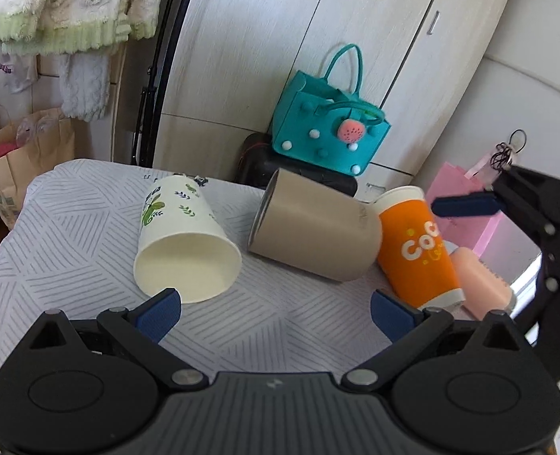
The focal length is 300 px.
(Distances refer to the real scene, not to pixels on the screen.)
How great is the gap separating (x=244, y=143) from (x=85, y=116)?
51.7cm

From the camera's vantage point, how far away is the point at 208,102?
2.672 ft

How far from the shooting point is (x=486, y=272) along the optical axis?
302mm

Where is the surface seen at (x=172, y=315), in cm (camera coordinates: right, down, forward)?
(-4.8, 4.0, 12.3)

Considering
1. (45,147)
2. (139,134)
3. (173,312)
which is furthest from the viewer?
(139,134)

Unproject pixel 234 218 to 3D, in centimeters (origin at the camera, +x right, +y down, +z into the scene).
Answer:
(-4.3, -0.8, 28.5)

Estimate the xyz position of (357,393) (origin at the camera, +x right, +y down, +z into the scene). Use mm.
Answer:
(17, 36, 56)

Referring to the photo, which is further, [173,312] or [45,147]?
[45,147]

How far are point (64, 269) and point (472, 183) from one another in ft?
3.545

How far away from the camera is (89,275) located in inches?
7.18

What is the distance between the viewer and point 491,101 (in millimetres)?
862

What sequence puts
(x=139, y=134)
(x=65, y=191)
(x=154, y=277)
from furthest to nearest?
(x=139, y=134) → (x=65, y=191) → (x=154, y=277)

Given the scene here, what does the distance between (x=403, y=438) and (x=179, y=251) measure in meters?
0.197

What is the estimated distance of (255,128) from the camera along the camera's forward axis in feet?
2.984

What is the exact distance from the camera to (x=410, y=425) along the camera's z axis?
1.70 inches

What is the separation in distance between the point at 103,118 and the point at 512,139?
1.439m

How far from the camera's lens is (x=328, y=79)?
828 millimetres

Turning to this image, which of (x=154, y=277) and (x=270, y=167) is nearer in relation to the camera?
(x=154, y=277)

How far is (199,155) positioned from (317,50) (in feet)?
1.643

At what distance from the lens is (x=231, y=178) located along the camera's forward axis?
1.013m

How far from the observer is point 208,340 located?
0.621 ft

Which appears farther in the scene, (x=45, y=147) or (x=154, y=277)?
(x=45, y=147)

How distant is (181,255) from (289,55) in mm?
771
